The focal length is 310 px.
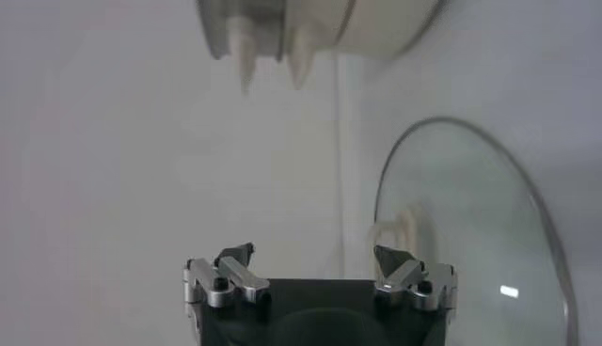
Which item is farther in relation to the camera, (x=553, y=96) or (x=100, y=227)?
(x=100, y=227)

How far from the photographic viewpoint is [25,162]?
584 mm

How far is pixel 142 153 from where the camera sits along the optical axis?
0.60 metres

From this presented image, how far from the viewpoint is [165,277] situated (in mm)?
605

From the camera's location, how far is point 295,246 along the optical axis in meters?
0.63

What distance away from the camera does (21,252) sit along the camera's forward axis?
22.88 inches

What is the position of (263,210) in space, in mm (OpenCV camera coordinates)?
(-78, 73, 627)

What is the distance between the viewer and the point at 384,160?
1.409 feet

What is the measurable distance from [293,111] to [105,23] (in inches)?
15.93

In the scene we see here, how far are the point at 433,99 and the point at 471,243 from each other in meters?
0.14

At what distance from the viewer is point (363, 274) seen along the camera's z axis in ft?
1.75

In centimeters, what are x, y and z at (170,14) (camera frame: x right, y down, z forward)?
(-26.2, -31.7, 61.0)

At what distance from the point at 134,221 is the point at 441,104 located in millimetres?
575

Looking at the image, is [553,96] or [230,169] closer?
[553,96]

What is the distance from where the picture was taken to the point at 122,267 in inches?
23.52

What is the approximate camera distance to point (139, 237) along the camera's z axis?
0.60m

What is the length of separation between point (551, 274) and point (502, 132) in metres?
0.10

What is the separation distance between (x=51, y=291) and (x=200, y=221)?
308 millimetres

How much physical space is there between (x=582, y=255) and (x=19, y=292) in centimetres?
82.5

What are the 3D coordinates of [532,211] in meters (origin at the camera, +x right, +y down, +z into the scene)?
(0.158, 0.025, 0.209)

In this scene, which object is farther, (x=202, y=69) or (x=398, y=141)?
(x=202, y=69)

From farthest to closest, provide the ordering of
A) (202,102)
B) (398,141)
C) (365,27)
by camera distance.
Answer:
(202,102), (398,141), (365,27)

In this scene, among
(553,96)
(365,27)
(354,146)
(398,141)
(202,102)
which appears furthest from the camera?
(202,102)
